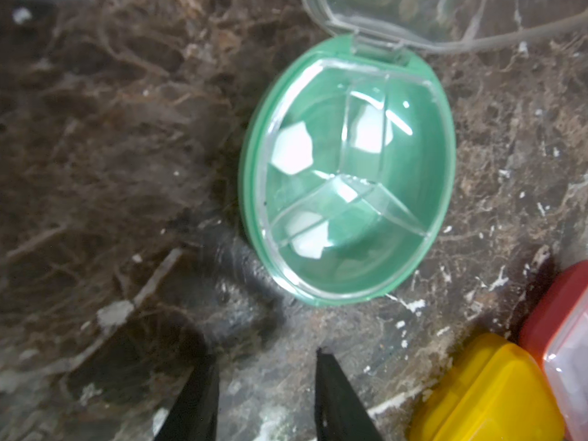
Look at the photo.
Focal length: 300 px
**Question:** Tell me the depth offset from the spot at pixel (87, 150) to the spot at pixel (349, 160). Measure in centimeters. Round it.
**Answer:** 3 centimeters

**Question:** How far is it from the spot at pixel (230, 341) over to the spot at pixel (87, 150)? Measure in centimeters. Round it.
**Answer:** 7 centimeters

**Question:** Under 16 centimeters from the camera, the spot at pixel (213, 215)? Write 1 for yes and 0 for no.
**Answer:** 1

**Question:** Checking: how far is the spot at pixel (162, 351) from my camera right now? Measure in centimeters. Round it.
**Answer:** 9 centimeters

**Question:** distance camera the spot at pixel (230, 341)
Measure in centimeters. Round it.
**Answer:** 10 centimeters

